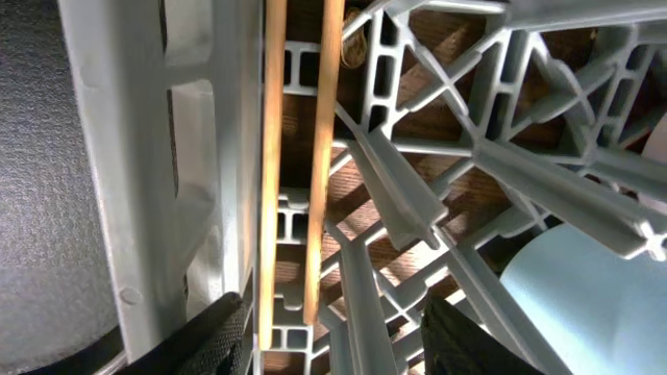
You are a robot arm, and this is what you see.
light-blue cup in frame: Yes.
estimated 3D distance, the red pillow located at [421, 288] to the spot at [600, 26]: No red pillow in this image.
